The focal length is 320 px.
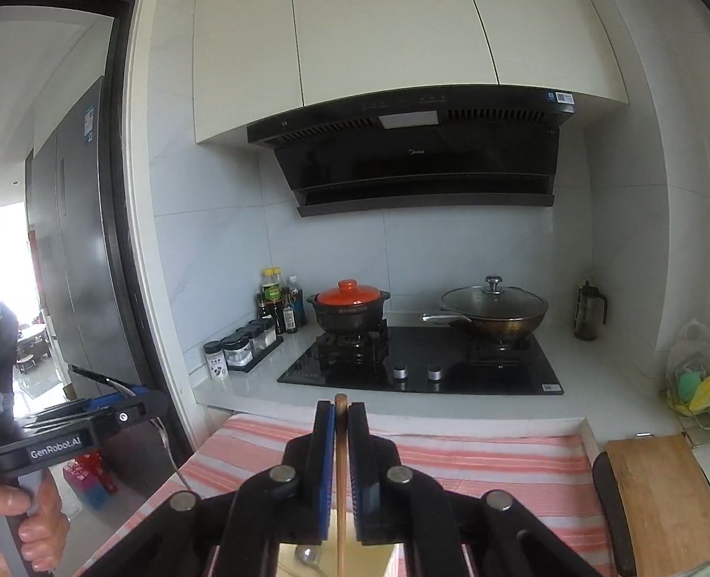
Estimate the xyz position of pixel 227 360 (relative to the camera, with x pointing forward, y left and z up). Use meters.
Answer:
(0.915, 0.392, -0.215)

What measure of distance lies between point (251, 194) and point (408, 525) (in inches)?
49.92

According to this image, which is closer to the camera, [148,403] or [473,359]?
[148,403]

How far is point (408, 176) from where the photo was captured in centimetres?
96.3

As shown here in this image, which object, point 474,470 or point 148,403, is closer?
point 148,403

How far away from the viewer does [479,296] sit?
848 mm

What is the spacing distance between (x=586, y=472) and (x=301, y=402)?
0.67 metres

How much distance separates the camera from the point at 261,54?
0.74 m

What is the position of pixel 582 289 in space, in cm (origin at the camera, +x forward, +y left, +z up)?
(89.5, -77.4, 2.2)

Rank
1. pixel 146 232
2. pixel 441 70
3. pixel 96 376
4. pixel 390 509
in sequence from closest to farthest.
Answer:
pixel 390 509 → pixel 441 70 → pixel 146 232 → pixel 96 376

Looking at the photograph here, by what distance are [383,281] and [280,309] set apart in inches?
15.97

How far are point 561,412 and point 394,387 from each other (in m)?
0.41

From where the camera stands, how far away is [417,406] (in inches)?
26.68

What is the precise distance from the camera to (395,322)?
3.961ft

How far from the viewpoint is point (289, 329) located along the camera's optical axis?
1213 mm

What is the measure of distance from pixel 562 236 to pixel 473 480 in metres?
0.90

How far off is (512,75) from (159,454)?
162.5 cm

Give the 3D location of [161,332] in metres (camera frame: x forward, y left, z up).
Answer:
(0.738, 0.513, -0.106)

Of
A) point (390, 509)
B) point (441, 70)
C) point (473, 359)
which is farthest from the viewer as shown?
point (473, 359)

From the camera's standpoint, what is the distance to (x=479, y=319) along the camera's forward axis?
73.7 cm

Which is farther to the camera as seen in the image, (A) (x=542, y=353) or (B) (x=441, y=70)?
(A) (x=542, y=353)

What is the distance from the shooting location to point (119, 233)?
683mm

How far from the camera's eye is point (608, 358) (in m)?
0.74
